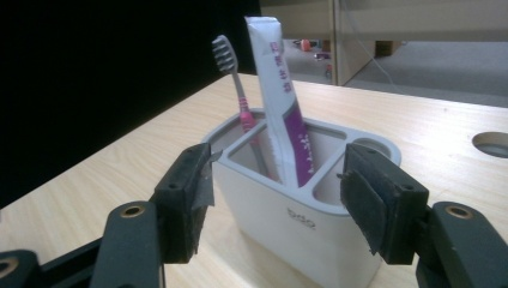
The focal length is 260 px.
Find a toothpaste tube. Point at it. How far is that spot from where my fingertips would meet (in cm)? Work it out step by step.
Where the fingertips would meet: at (274, 159), depth ≈ 11.2 cm
Toothpaste tube: at (288, 135), depth ≈ 21.3 cm
Ahead = object depth − fingertip depth = 21.3 − 11.2 = 10.1 cm
Right of the fingertips ≈ 1.9 cm
Down from the fingertips ≈ -1.4 cm
Distance = √(ahead² + right² + down²) = √(10.1² + 1.9² + (-1.4)²) = 10.4 cm
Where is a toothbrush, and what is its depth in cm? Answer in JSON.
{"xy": [227, 60], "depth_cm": 22.2}
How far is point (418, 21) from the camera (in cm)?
128.7
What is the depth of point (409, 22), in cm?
131.4
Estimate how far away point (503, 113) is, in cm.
33.7
